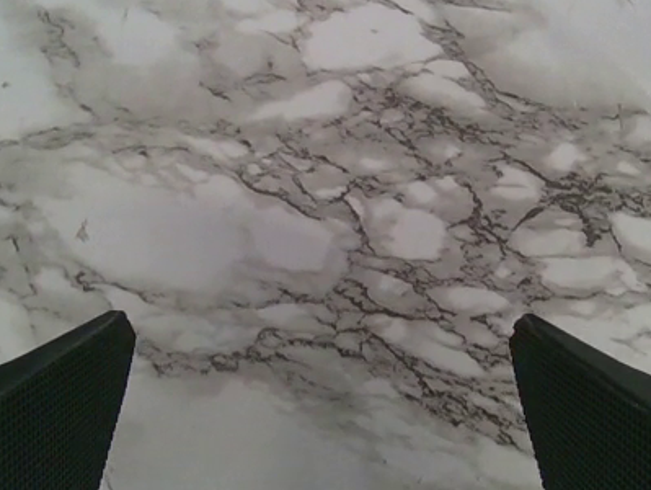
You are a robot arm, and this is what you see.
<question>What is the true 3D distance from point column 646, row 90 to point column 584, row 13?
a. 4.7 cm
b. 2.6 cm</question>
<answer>a.</answer>
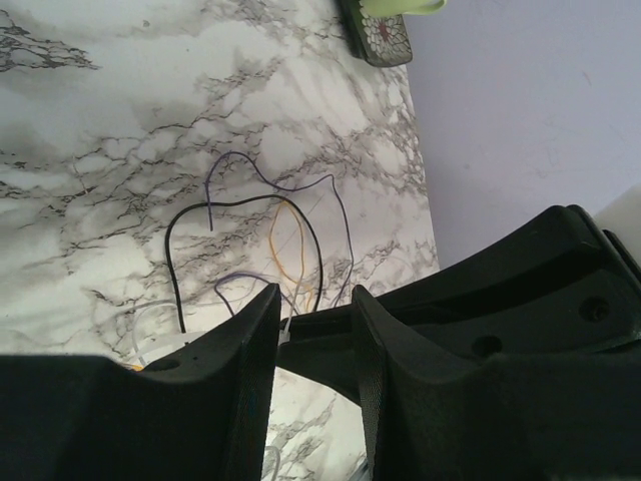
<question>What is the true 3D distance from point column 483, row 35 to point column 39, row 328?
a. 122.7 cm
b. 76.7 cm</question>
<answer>b.</answer>
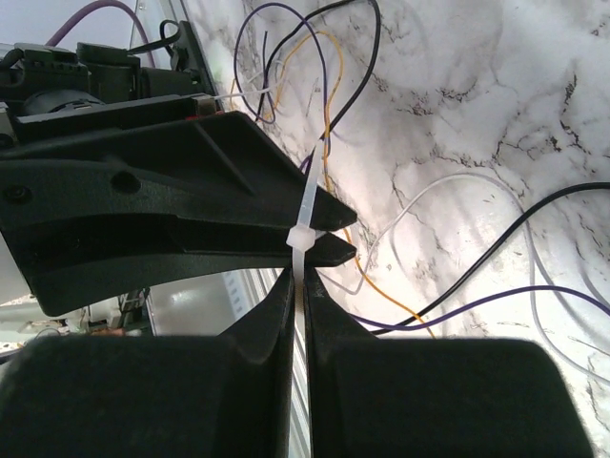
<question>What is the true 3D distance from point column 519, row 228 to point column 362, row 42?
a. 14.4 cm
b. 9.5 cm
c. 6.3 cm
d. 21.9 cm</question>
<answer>a.</answer>
